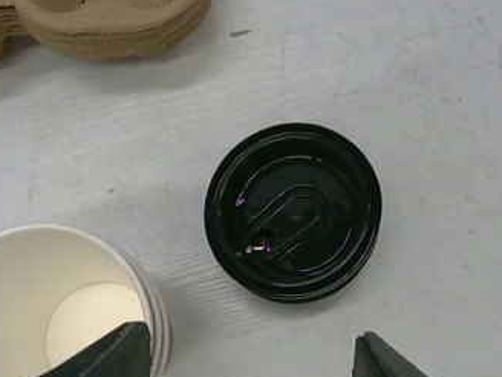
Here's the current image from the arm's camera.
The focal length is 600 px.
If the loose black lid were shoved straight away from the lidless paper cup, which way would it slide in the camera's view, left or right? right
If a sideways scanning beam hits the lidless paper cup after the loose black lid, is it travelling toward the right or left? left
